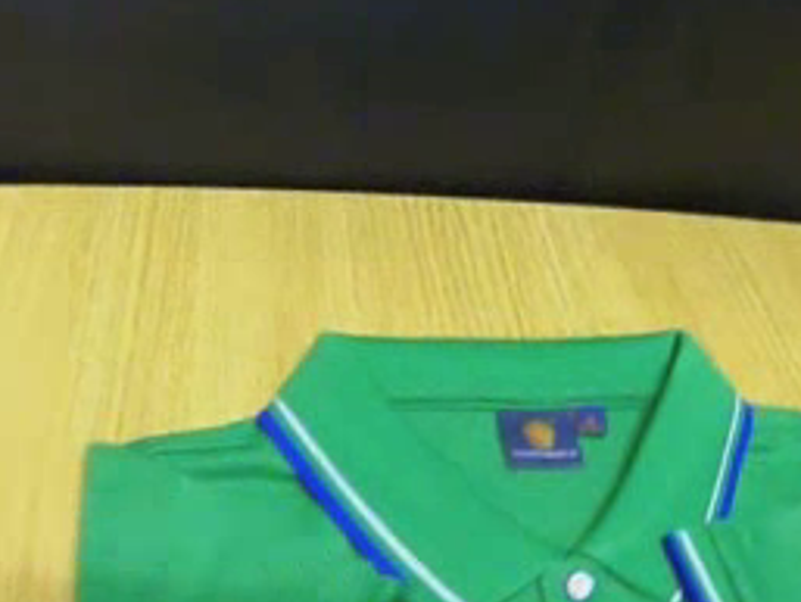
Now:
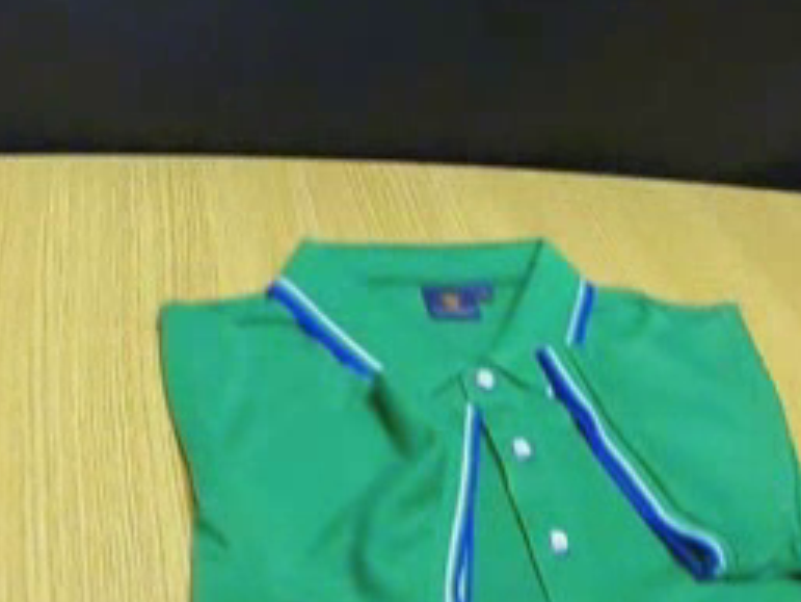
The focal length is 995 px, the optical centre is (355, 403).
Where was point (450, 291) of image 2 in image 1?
[540, 420]
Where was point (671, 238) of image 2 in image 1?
out of view
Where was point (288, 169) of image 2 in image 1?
[323, 210]
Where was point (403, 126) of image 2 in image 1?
[489, 149]
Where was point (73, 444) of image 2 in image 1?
out of view
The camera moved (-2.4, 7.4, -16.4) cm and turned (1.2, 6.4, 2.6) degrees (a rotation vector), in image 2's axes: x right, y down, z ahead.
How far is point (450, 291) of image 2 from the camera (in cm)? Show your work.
Match in image 1: (540, 420)
Lens distortion: too large to triangulate
Estimated depth ≈ 50.0 cm
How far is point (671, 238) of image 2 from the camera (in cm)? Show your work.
Match in image 1: out of view, so can't triangulate
Estimated depth ≈ 57.8 cm
